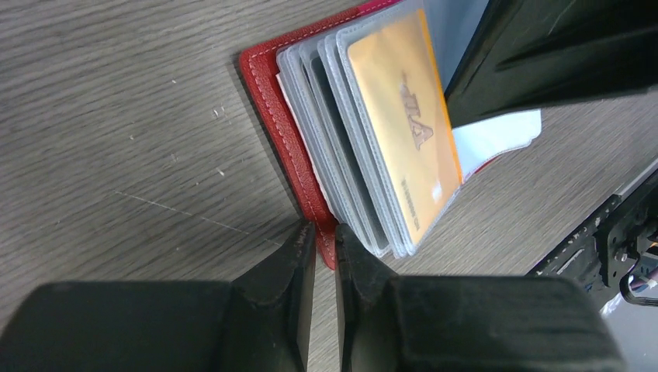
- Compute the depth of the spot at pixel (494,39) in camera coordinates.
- 4.9 inches
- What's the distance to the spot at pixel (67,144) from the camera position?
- 4.1 inches
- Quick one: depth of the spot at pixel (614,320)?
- 13.7 inches
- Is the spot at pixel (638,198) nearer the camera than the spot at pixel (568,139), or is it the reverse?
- the spot at pixel (568,139)
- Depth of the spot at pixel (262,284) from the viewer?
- 3.1 inches
